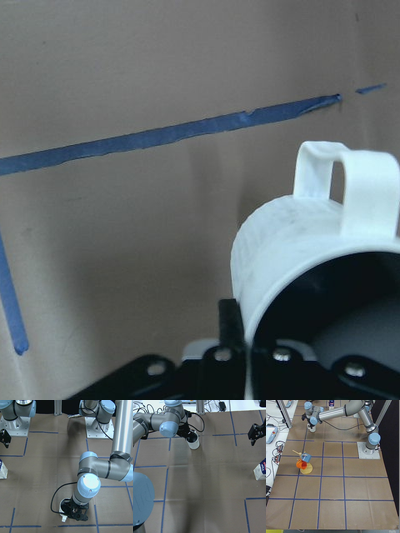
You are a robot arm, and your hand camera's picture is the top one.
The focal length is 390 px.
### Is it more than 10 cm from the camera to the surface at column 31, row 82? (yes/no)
Yes.

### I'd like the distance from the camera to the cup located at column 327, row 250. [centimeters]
13.2 cm.

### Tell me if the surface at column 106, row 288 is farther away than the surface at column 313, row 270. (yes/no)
Yes.

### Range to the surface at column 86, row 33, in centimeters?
23.7 cm.

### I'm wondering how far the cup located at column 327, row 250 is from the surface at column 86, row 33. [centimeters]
19.4 cm.

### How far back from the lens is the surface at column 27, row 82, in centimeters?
24.0 cm.

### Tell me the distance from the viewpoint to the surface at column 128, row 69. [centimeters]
24.1 cm.

